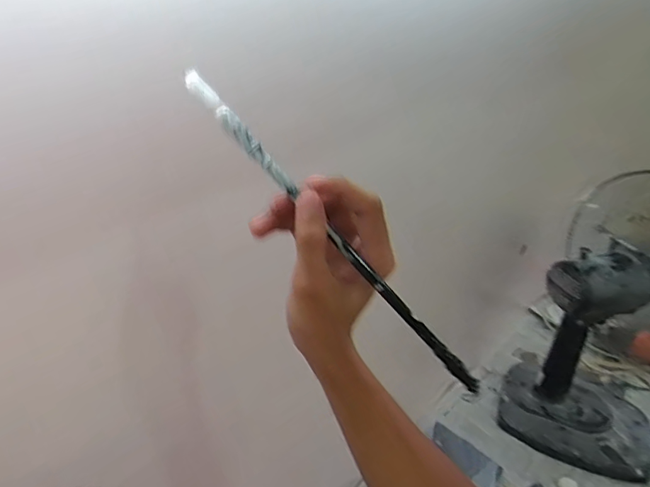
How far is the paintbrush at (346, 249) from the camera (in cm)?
28.7
